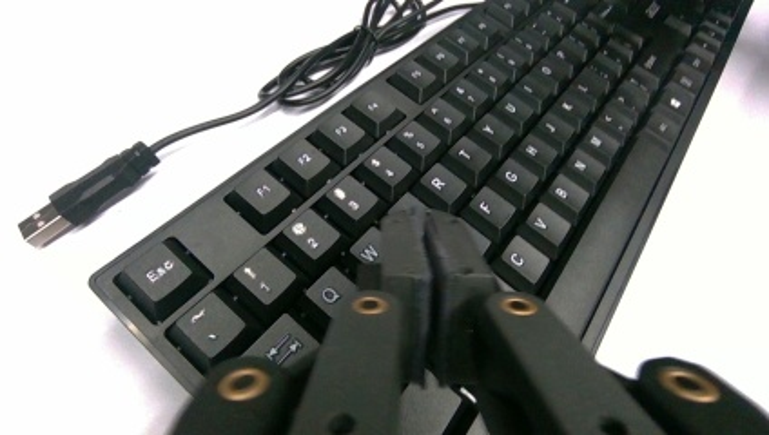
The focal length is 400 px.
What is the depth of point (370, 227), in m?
0.13
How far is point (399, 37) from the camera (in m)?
0.21
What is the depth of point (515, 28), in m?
0.21
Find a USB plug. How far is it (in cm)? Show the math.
Position in the image: (89, 194)
Edge pixels: (80, 180), (99, 211)
Span in the image = √((99 - 80)² + (211 - 180)²) = 36 px
Physical span ≈ 1.2 cm
Depth = focal length · physical span / span in the image = 400 · 1.2 / 36 = 13.3 cm
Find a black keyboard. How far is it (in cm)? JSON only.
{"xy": [521, 127], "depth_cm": 16.8}
